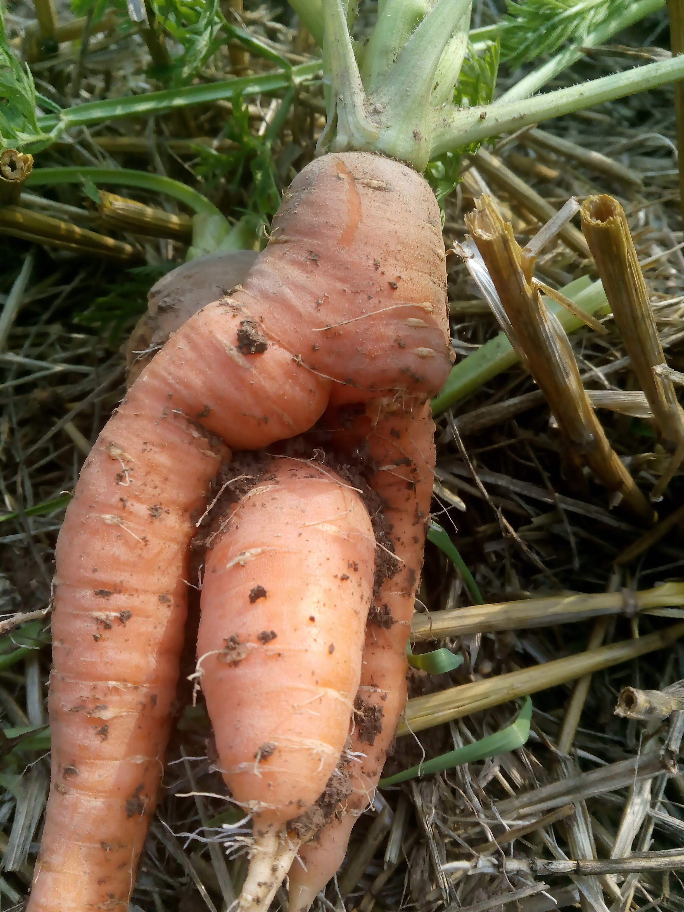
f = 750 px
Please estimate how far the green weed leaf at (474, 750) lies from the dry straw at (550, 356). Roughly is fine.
~4 inches
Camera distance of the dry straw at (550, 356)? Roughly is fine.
~7 inches
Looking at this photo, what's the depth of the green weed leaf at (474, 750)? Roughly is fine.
~7 inches
